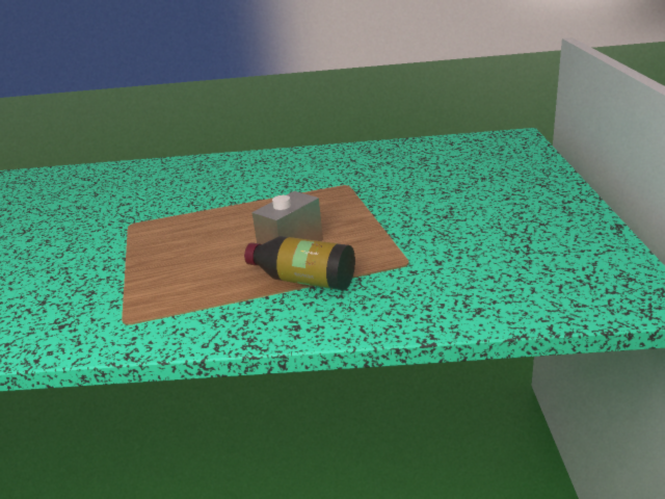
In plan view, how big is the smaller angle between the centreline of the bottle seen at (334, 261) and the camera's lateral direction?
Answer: Approx. 24 deg.
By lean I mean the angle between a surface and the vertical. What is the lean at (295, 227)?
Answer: Approx. 0 deg.
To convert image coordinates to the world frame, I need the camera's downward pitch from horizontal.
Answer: Approx. 28 deg.
